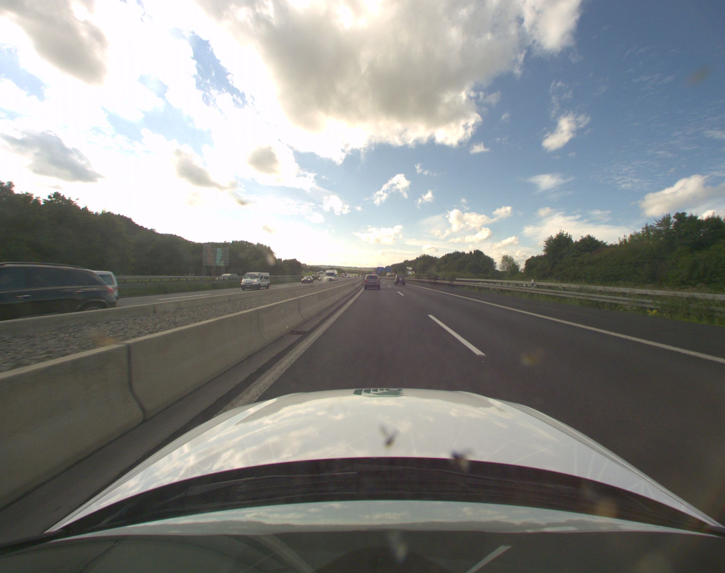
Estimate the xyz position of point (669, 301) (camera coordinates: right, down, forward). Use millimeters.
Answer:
(11277, 532, 10636)

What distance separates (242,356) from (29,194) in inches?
2253

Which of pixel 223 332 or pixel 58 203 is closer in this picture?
pixel 223 332

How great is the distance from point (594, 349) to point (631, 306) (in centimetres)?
843

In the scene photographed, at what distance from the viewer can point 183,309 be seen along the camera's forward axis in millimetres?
7948

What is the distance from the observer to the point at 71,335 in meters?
4.62

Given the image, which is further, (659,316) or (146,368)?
(659,316)

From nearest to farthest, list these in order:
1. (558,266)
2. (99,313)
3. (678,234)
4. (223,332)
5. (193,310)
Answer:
1. (223,332)
2. (99,313)
3. (193,310)
4. (678,234)
5. (558,266)

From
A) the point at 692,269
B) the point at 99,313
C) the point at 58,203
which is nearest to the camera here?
the point at 99,313

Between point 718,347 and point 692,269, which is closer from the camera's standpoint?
point 718,347

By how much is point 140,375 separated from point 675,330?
11.3 m

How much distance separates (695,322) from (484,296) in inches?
463

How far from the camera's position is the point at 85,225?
150ft

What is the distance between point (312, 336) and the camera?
7895 millimetres

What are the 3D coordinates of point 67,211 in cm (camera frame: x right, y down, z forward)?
(-4275, -1078, 4511)

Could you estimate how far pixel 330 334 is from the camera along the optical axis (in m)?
8.01

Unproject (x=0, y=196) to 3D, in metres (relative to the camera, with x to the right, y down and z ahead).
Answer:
(-44.13, -10.91, 38.25)

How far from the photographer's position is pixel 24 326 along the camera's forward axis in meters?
4.67

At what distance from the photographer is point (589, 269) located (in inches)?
1882

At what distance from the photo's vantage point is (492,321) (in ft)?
31.6

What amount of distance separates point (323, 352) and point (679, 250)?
5061 centimetres

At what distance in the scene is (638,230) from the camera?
167ft

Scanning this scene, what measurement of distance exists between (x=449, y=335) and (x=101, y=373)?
6555 mm
